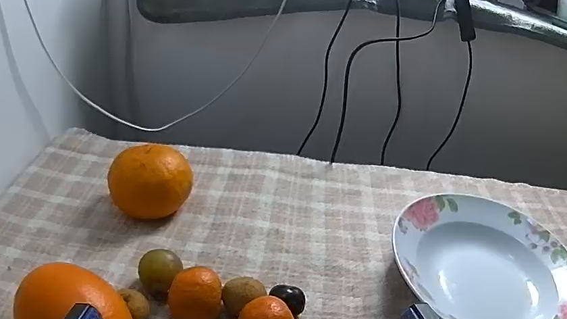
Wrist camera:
[request] Compared with the floral plate at <489, 269>, is the round orange at <149, 181> on the right or the left in the picture?
1. left
2. right
[reply] 1.
[request] Compared with 3 centimetres, is the round orange at <149, 181> wider?
1. Yes
2. No
[reply] 1.
[request] Against the floral plate at <489, 269>, is the round orange at <149, 181> down or up in the picture?
1. down
2. up
[reply] 2.
